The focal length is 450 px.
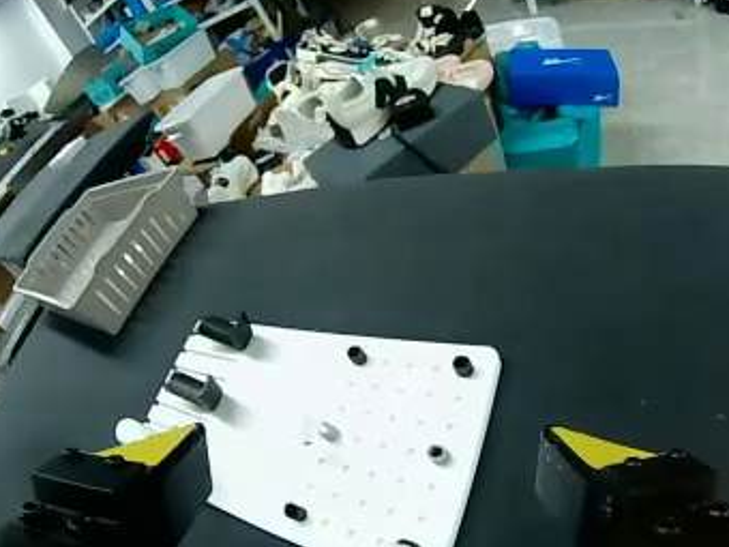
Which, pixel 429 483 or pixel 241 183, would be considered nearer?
pixel 429 483

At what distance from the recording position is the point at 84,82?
3.346m

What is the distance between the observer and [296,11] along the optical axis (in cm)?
334.7

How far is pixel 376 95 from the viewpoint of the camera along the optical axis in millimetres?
789

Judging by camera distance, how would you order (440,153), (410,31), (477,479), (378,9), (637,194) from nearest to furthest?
(477,479) → (637,194) → (440,153) → (410,31) → (378,9)

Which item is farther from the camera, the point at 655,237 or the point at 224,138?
the point at 224,138

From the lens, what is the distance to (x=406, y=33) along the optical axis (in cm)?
290.2

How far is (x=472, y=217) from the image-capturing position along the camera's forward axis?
0.386 metres

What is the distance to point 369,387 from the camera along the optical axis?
0.309 meters

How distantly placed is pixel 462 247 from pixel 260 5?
3553 mm

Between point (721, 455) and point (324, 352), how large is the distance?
287mm

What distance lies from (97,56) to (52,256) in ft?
13.219

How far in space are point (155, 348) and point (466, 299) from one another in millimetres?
338

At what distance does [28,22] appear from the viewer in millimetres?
3386

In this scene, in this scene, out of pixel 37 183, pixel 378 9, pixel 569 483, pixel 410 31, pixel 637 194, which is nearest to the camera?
pixel 569 483

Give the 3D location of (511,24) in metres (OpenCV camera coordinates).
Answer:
(0.551, -0.942, 1.461)

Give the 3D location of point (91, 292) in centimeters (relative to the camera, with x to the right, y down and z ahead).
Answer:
(-32.9, 2.4, 47.4)

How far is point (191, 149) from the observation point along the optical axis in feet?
5.747

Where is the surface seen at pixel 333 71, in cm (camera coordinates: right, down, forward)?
(-8.6, -54.4, 113.3)

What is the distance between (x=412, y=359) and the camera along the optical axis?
309 mm

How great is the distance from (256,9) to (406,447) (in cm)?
372.2

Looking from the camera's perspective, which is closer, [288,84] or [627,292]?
[627,292]

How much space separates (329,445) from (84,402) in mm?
354
